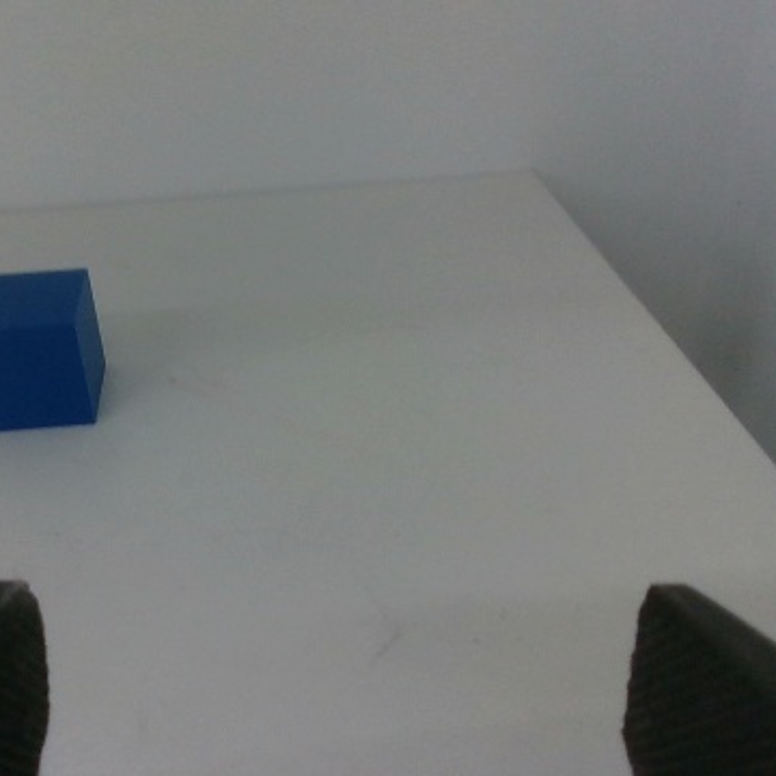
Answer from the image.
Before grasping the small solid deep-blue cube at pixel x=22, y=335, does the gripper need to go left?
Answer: Yes.
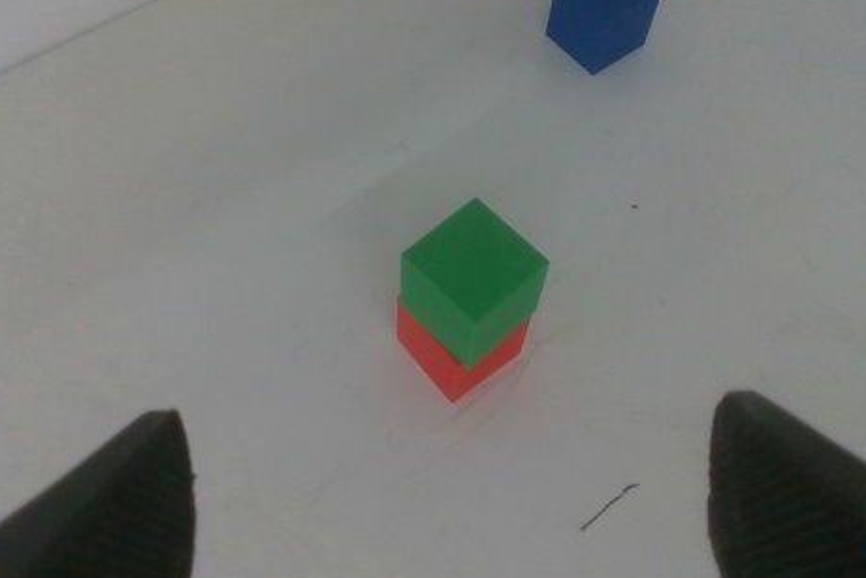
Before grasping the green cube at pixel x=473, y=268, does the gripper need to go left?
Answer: No.
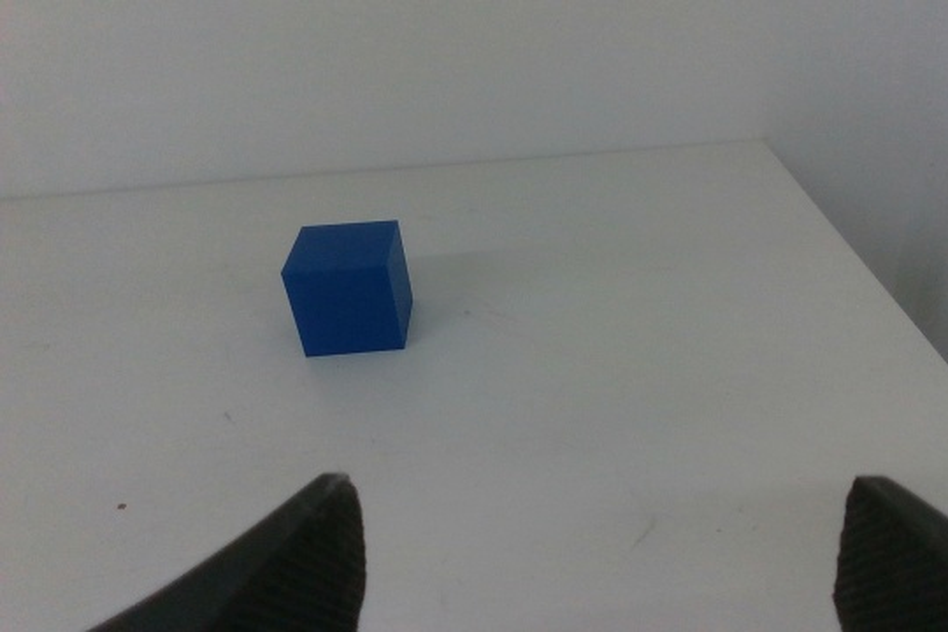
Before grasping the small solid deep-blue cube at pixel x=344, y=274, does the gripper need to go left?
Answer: Yes.
